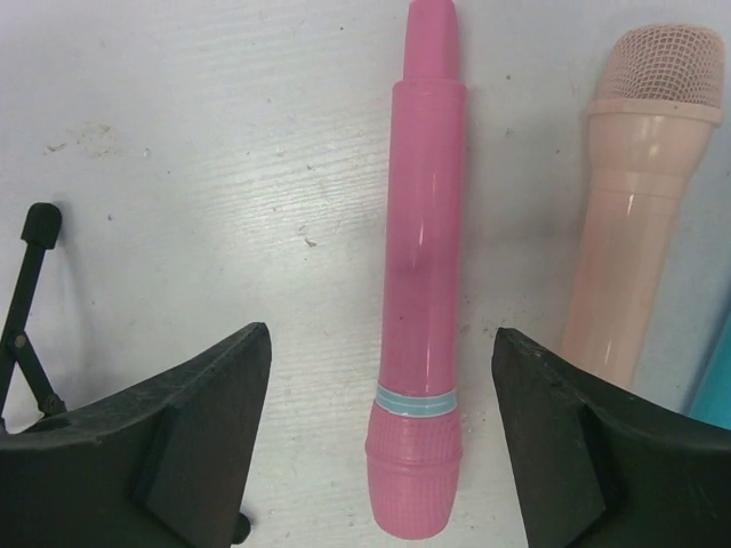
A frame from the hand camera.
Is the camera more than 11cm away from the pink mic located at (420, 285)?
Yes.
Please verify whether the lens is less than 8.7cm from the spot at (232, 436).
No.
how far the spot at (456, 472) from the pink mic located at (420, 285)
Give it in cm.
8.8cm.
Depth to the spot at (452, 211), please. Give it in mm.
210mm.
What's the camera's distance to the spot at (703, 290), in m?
0.225m.
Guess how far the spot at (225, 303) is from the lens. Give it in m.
0.256m.
